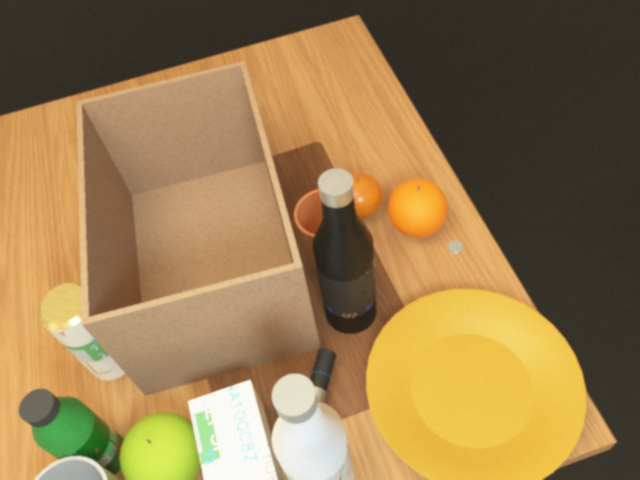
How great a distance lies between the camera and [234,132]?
80.4 centimetres

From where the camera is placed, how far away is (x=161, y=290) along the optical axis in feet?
2.48

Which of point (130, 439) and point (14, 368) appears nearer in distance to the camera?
point (130, 439)

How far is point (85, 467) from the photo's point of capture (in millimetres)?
583

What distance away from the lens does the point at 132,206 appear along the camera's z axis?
2.734ft

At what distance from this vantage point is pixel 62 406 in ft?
1.78

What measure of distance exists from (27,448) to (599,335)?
132.0cm

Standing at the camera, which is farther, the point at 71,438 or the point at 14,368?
the point at 14,368

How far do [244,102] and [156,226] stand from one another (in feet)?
0.66

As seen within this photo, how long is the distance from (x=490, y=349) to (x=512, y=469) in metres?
0.13

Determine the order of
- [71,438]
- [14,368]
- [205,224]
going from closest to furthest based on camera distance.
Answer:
[71,438] < [14,368] < [205,224]

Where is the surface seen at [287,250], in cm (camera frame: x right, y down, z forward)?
(-4.0, 1.3, 77.0)

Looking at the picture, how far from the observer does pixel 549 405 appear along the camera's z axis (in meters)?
0.62

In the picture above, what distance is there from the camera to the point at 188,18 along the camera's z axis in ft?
8.01

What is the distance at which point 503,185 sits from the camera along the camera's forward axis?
1817 mm

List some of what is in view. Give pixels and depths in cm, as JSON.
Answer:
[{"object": "bottle", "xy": [308, 433], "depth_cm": 44.9}]

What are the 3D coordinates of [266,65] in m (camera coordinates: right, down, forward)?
(-0.085, -0.277, 0.984)

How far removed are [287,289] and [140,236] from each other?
30.8cm
